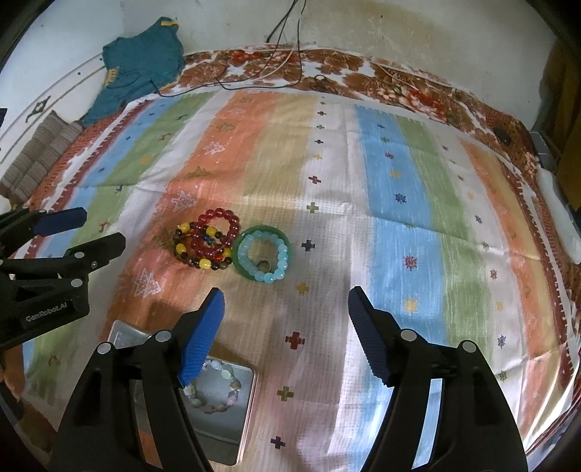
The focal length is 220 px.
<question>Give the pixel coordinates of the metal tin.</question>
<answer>(233, 410)</answer>
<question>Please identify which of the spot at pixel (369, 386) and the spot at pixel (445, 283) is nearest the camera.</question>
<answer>the spot at pixel (369, 386)</answer>
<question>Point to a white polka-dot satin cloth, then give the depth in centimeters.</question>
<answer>I'd need a view that shows the white polka-dot satin cloth, and this one doesn't.</answer>
